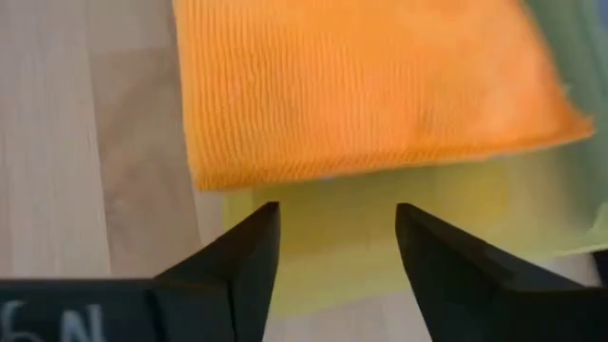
From the lens, the spot at pixel (405, 288) is about 18cm away.
The spot at pixel (59, 184) sits 16cm from the camera.
In this image, the depth of the spot at pixel (213, 208) is roughly 17cm.
The spot at pixel (302, 298) has a depth from the camera of 17cm.
The z-distance from the camera to the spot at pixel (413, 225) is 9cm.
The spot at pixel (302, 298) and the spot at pixel (222, 18) are 14cm apart.
The spot at pixel (213, 208) and the spot at pixel (357, 94) are 10cm apart.
The camera is separated from the spot at pixel (222, 18) by 11cm.
